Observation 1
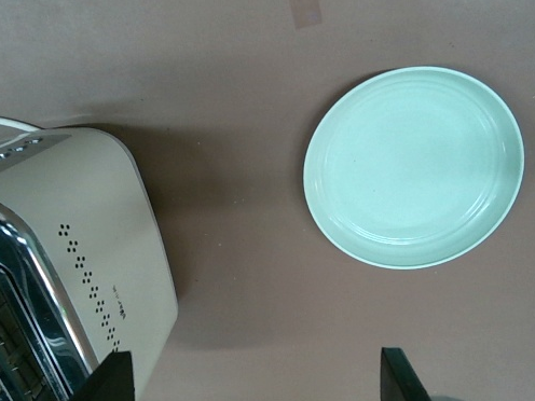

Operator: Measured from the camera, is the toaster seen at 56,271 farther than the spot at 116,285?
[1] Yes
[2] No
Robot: 2
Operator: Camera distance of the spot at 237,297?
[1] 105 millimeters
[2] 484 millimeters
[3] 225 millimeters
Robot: 2
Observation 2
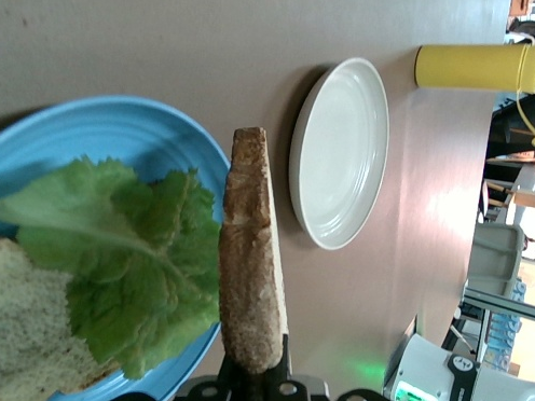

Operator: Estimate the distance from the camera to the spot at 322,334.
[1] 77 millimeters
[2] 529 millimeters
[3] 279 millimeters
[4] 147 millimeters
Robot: 2
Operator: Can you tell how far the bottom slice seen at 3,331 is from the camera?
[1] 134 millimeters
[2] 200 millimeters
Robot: 2
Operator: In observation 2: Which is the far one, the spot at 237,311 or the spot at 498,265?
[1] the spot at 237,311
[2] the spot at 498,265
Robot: 2
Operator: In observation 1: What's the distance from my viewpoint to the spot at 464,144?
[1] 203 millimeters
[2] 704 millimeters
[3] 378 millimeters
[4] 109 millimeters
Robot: 3
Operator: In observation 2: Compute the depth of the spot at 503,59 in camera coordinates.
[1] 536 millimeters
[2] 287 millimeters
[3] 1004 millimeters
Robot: 1
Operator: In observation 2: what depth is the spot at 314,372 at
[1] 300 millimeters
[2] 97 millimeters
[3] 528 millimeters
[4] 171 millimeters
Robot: 3
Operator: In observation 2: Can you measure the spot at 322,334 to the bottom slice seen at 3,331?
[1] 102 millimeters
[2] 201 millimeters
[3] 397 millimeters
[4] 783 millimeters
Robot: 3
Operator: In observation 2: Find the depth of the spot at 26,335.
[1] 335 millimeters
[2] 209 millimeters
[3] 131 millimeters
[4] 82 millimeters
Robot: 2
